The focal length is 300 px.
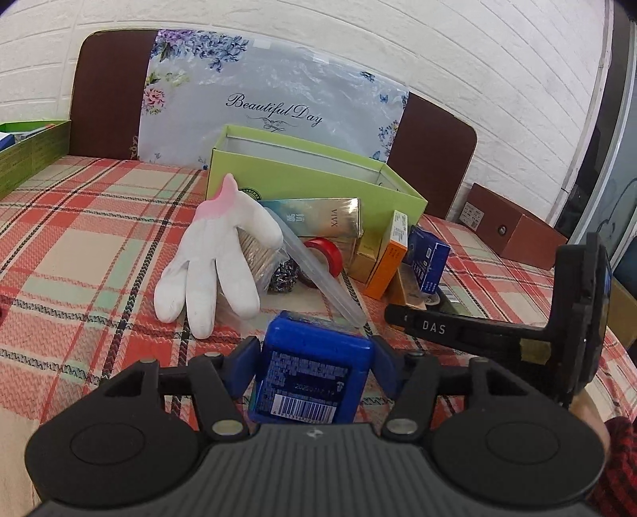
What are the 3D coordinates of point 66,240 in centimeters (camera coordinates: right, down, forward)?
(-25.5, -3.0, 22.3)

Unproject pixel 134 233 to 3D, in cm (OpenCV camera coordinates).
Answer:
(-19.2, -3.9, 27.3)

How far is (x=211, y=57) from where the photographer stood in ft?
1.255

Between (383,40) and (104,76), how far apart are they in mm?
527

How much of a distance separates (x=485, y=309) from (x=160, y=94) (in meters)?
0.622

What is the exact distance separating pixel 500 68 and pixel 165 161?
0.776 meters

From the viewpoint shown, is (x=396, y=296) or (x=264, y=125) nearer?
(x=396, y=296)

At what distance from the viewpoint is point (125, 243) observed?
0.255 meters

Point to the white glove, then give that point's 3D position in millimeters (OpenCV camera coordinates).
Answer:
(217, 271), at (-75, 1, 221)

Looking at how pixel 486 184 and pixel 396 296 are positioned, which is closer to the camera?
pixel 396 296

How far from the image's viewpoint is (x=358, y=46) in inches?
17.12

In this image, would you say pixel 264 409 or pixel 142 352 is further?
pixel 142 352

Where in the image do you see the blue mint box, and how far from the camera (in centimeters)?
[313,378], 12.4 centimeters

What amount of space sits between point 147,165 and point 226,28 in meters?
0.283

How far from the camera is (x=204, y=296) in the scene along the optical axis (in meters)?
0.206

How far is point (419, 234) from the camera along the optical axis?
12.92 inches

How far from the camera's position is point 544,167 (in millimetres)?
664

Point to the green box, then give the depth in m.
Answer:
[315,179], 0.323 m

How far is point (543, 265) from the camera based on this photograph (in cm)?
62.3

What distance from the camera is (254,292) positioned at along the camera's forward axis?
21.5 centimetres
